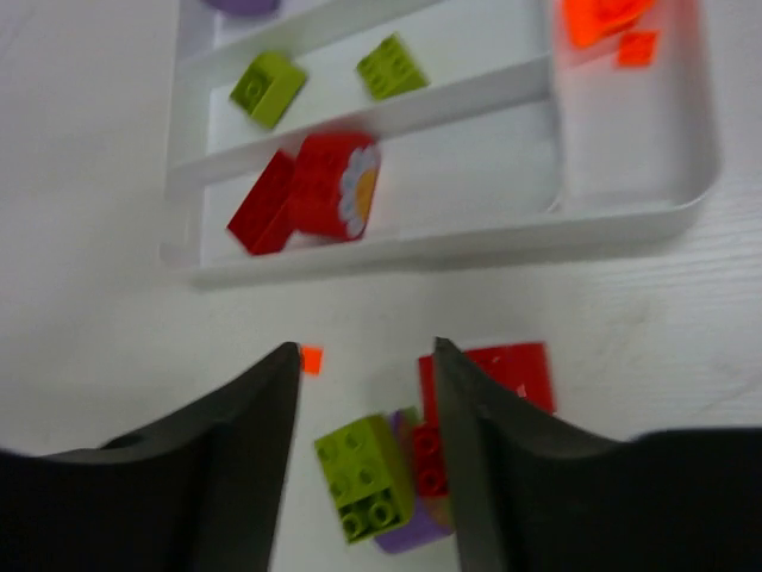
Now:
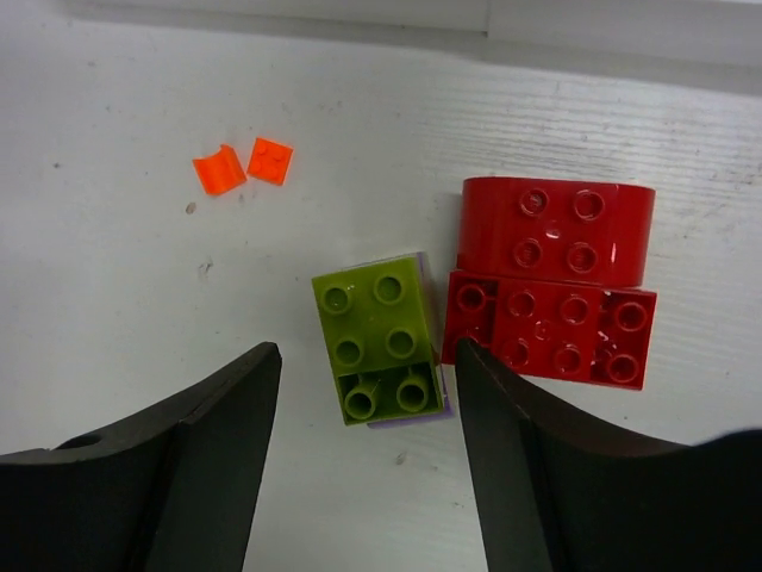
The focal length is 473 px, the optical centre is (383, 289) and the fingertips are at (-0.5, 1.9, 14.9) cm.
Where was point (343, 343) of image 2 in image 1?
[333, 483]
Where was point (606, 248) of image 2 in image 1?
[516, 388]
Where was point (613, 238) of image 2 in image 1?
[522, 380]
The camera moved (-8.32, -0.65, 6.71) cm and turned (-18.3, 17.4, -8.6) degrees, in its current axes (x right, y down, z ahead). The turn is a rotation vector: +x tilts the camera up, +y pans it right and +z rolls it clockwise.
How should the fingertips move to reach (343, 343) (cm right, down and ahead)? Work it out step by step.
Same point in image 1: (333, 483)
Lens distortion: small
With the camera's turn undone = (333, 483) rotated by (18.3, -17.4, 8.6) degrees = (169, 310)
Disparity in x = 169 - 343 = -174 px
Pixels from centre = 169 - 383 = -214 px
Depth = (focal length · move right - pixels from centre · move ahead) / disparity = (473 · (-8.32) - (-214) · 6.71) / (-174) = (-3935.36 - (-1435.94)) / (-174) = -2499.42 / (-174) = 14.4 cm
Right of the camera = (x - centre x) · depth / focal length = (343 - 383) · 14.4 / 473 = -1.2 cm
Down from the camera = (y - centre y) · depth / focal length = (343 - 289) · 14.4 / 473 = 1.6 cm
From the fingertips = (right, down, depth) - fingertips = (-1.2, 1.6, 14.4) - (-0.5, 1.9, 14.9) = (-0.7, -0.3, -0.5) cm
Would the fingertips close on that exact spot? yes
